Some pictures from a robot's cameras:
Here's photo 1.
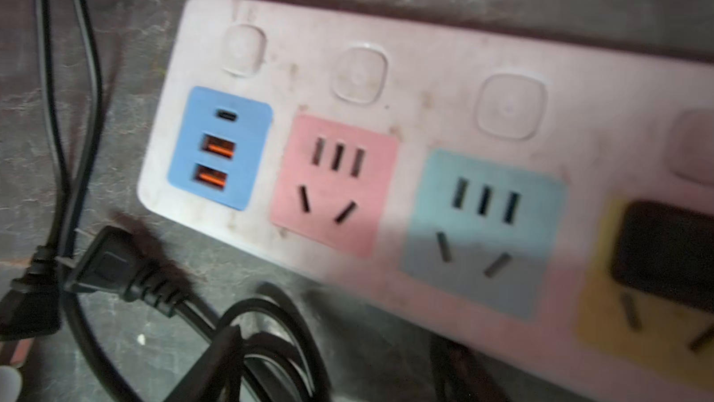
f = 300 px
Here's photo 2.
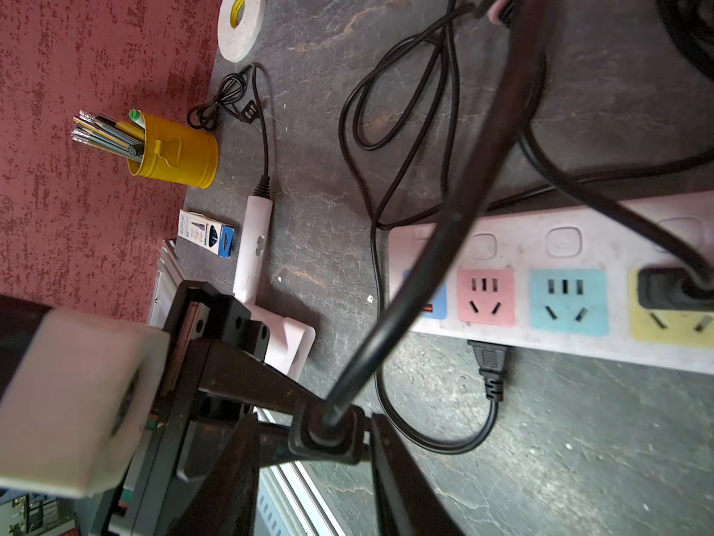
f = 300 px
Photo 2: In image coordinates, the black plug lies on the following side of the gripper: right.
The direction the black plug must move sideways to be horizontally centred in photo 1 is right.
